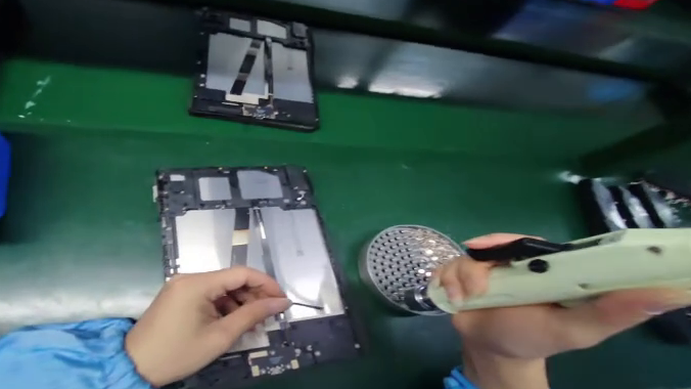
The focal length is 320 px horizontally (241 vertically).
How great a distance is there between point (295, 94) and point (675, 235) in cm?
36.5

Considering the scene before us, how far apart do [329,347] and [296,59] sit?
0.456 metres

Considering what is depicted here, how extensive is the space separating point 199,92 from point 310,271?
0.945 feet

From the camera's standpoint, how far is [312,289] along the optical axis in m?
0.273

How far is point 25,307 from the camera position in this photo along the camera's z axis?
0.598 feet

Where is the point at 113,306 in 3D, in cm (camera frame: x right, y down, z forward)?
(-18.2, 11.8, 21.3)

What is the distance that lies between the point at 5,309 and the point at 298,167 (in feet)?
0.965

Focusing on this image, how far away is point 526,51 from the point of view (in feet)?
3.022

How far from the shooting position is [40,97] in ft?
0.935

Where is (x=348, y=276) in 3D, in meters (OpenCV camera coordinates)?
(0.002, 0.103, 0.305)

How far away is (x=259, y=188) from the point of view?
1.018ft

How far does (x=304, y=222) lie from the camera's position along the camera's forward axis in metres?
0.312

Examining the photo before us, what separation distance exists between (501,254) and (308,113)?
29.3cm

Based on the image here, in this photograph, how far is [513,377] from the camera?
0.735ft

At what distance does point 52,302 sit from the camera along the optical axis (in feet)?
0.635

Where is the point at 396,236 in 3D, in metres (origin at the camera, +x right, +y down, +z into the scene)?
(0.049, 0.060, 0.355)

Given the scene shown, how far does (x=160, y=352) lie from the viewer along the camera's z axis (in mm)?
154
